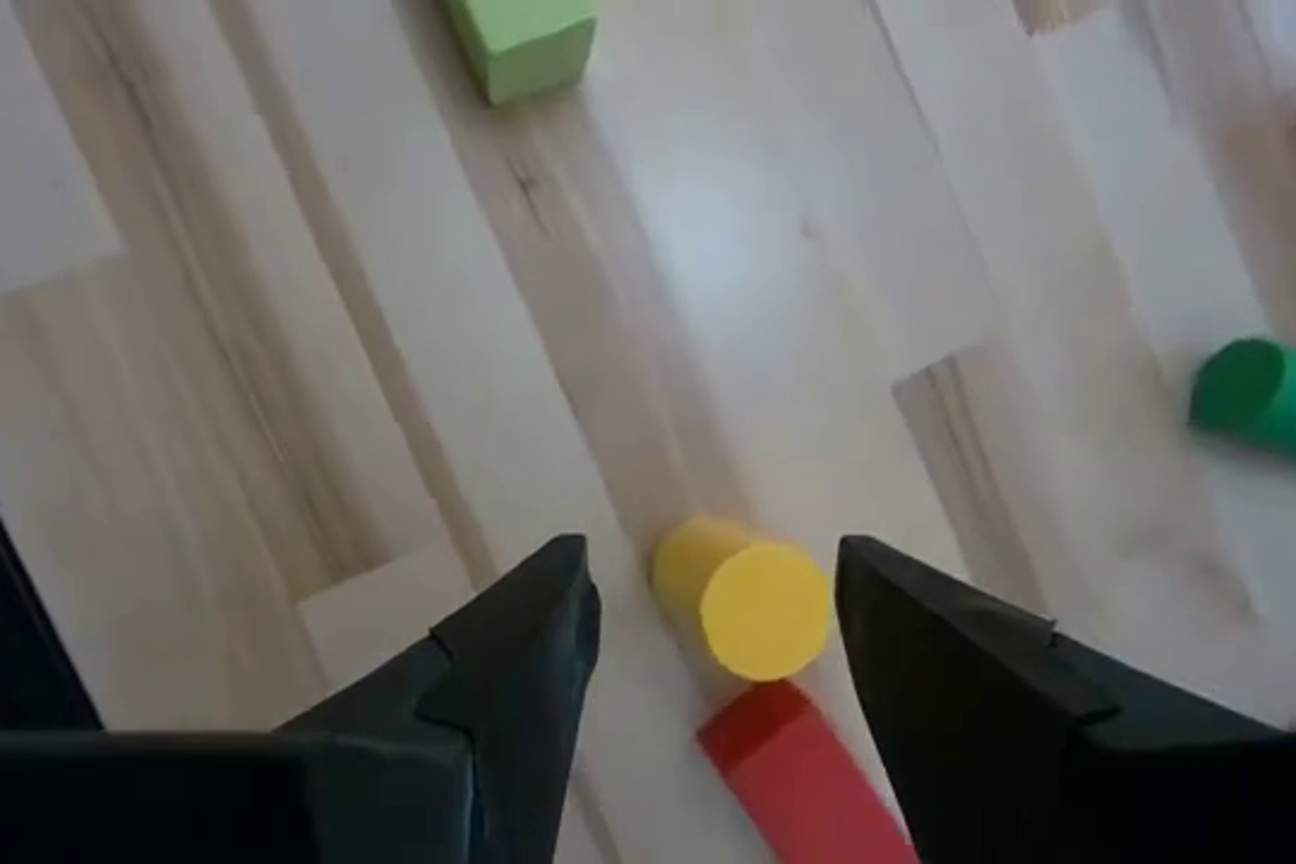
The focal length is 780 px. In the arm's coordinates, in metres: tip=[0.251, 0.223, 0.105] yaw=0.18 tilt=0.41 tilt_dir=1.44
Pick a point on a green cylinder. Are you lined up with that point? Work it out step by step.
Green cylinder: pixel (1285, 399)
Where the gripper would land: (636, 512)
Error right in the picture ≈ 0.185 m
Error up in the picture ≈ 0.033 m
Picture right, in the arm's axes = (cos(yaw), sin(yaw)) = (cos(0.18), sin(0.18)) = (0.984, 0.179)
Picture up, in the arm's axes = (-sin(yaw), cos(yaw)) = (-0.179, 0.984)
Move = error right * picture right + error up * picture up = 0.185 * (0.984, 0.179) + 0.033 * (-0.179, 0.984) = (0.176, 0.066) m
Target = tip + move = (0.251, 0.223) + (0.176, 0.066) = (0.427, 0.289) m
Distance to move = sqrt(0.176^2 + 0.066^2) = 0.188 m
Lined up (within 0.02 m)? 0.188 >= 0.02, so no
